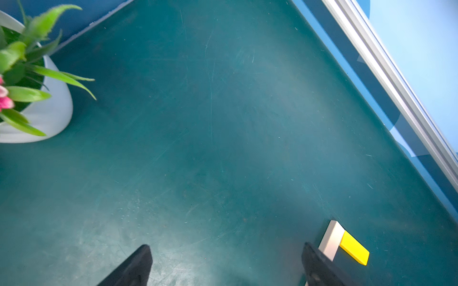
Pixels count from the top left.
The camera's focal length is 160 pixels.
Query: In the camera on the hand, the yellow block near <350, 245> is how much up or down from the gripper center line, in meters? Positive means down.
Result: +0.229
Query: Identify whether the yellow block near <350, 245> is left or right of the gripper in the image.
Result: right
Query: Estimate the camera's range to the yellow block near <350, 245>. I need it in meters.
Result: 0.329
